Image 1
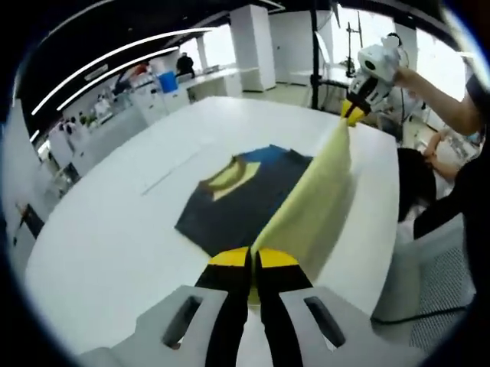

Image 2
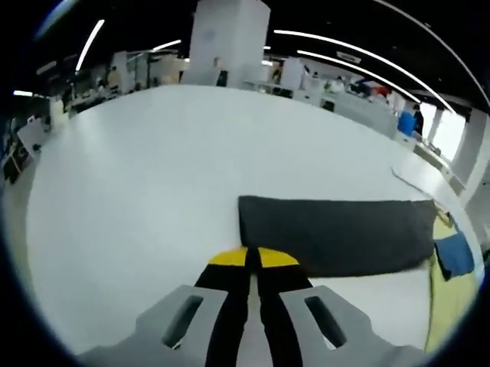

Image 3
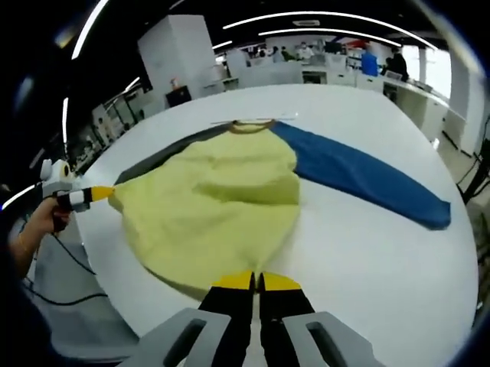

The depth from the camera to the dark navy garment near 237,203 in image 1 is 33cm.
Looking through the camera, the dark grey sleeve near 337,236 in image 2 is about 15cm away.
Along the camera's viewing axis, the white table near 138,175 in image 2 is 20cm out.
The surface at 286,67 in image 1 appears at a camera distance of 389cm.
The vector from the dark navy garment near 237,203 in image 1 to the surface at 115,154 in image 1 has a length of 81cm.
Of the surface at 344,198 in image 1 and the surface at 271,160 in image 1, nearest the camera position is the surface at 344,198 in image 1.
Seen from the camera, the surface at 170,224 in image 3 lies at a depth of 21cm.
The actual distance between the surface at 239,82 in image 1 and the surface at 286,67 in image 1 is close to 218cm.
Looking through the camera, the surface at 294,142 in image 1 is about 48cm away.
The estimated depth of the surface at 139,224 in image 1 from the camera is 31cm.
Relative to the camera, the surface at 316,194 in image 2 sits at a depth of 21cm.
